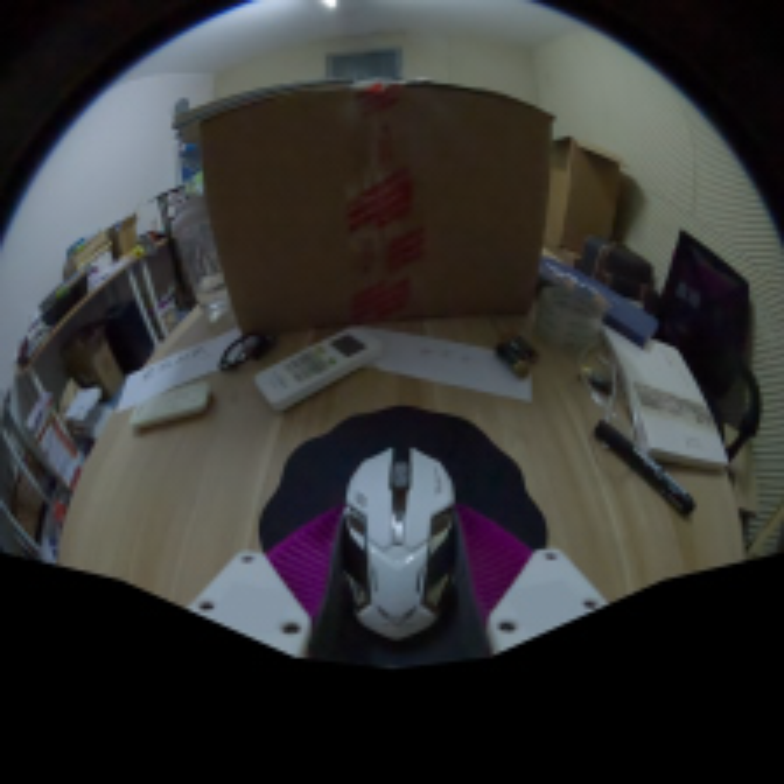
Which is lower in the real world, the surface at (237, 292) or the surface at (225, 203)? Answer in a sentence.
The surface at (237, 292) is lower.
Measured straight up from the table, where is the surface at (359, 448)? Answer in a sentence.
It's 0.000 m up.
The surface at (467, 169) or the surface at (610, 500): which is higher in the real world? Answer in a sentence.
It's the surface at (467, 169).
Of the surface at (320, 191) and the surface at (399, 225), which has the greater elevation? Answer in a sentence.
It's the surface at (320, 191).
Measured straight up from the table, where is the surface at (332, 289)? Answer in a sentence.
It's 0.058 m up.
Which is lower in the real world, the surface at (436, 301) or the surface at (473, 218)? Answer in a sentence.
It's the surface at (436, 301).
